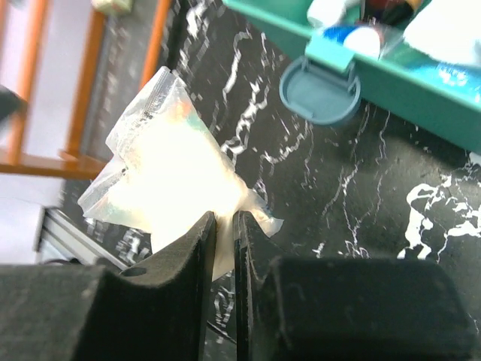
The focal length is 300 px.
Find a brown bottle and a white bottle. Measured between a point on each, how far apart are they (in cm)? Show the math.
Brown bottle: at (391, 13), depth ≈ 22.0 cm
White bottle: at (325, 13), depth ≈ 25.0 cm
Gap across the image ≈ 4.5 cm
Depth gap = 25.0 − 22.0 = 3.0 cm
Total distance = √(gap across the image² + depth gap²) = √(4.5² + 3.0²) = 5.4 cm
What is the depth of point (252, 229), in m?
0.113
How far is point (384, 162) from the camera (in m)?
0.249
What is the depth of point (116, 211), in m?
0.154
